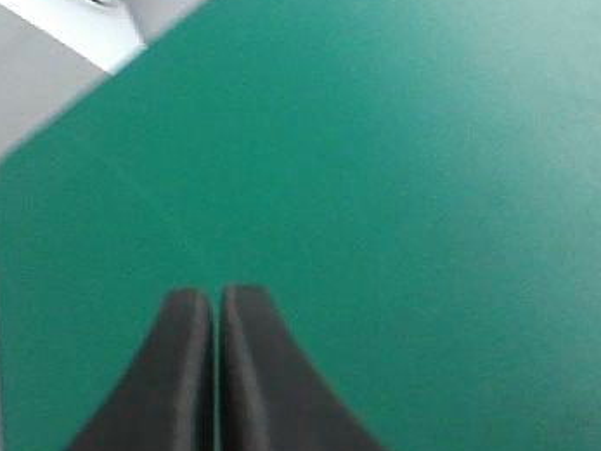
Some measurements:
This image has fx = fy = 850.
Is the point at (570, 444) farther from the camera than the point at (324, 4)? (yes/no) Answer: No.
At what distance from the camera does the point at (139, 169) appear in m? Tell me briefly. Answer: Approximately 0.55 metres.
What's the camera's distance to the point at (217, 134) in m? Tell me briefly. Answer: I'd say 0.52 metres.
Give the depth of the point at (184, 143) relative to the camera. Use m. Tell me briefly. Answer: Close to 0.54 metres.
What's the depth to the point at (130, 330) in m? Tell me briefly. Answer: I'd estimate 0.50 metres.
